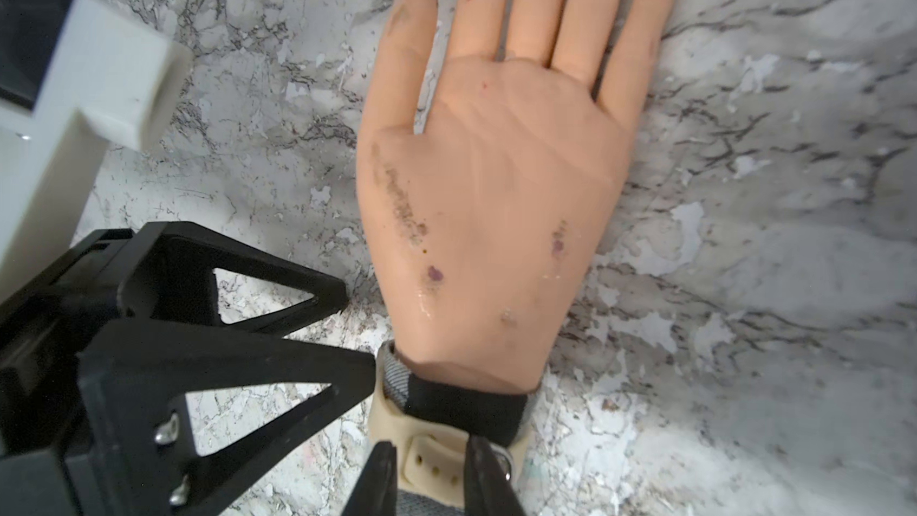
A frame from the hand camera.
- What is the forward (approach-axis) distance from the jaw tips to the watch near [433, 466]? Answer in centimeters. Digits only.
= 0.5
